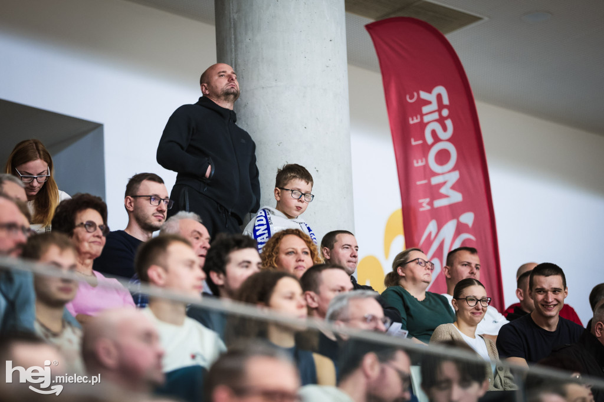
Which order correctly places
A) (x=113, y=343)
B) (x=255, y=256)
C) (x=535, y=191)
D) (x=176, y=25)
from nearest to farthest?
1. (x=113, y=343)
2. (x=255, y=256)
3. (x=176, y=25)
4. (x=535, y=191)

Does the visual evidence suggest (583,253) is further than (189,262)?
Yes

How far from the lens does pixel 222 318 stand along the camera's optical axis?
10.4 ft

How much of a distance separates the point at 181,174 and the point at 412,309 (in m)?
1.61

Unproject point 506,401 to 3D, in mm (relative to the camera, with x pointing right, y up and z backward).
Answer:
(524, -513, -3982)

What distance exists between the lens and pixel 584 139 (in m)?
20.7

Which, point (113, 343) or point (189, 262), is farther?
point (189, 262)

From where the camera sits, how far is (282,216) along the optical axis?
7.92 m

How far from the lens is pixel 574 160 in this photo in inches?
795

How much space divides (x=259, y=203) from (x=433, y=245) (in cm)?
241

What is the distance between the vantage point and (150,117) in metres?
12.8

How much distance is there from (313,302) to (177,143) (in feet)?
7.39

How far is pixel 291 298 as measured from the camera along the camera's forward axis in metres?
4.70

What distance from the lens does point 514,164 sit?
18.7m

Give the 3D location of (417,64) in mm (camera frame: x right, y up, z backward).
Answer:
(814, 958, -10906)

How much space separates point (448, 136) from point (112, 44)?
10.3ft

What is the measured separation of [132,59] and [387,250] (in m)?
3.93

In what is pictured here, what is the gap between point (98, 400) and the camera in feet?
8.32

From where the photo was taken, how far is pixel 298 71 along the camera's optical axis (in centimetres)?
877

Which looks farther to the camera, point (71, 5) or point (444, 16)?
point (444, 16)

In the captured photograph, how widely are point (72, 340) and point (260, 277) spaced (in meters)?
1.79

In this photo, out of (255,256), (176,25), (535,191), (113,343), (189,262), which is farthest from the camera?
(535,191)

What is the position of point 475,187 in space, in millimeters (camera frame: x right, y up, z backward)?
(1219, 93, -10906)
